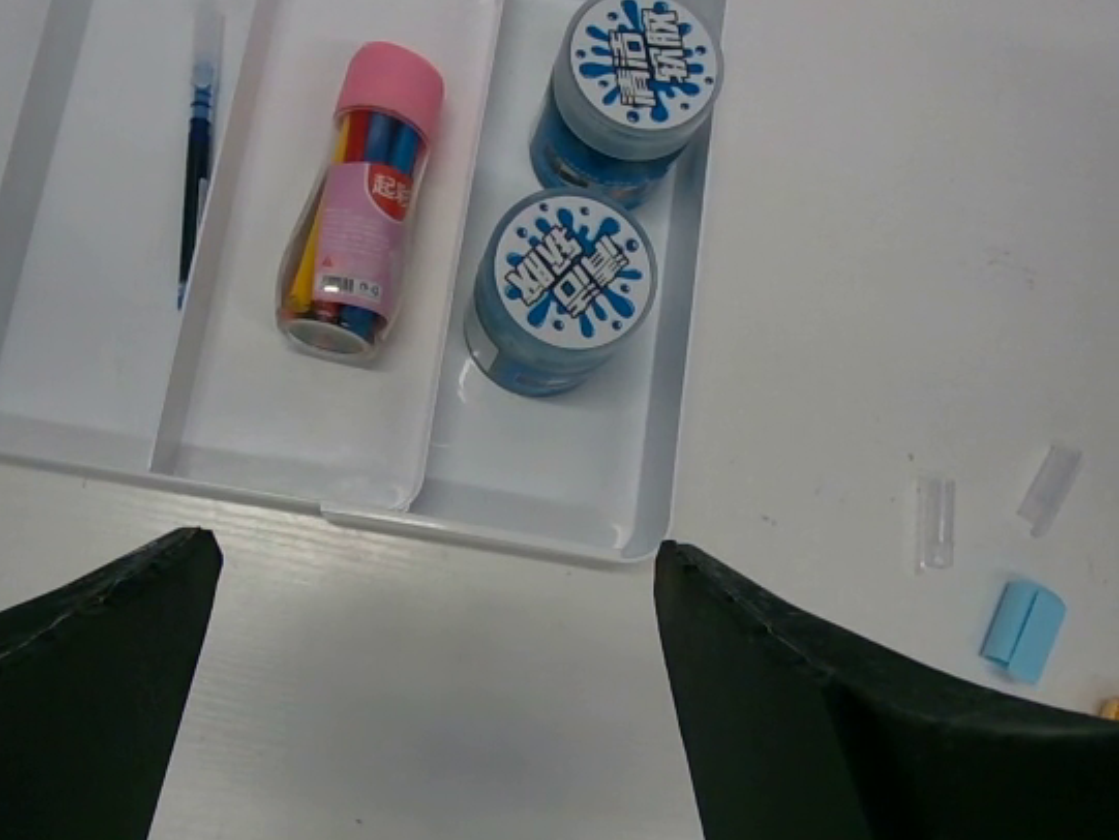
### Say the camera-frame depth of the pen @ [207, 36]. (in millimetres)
About 362 millimetres.

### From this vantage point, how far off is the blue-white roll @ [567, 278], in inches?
About 11.5 inches.

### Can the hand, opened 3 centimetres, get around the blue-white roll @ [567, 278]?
No.

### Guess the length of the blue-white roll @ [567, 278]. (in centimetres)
About 8.6 centimetres.

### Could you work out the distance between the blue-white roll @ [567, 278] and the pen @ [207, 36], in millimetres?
About 209 millimetres.

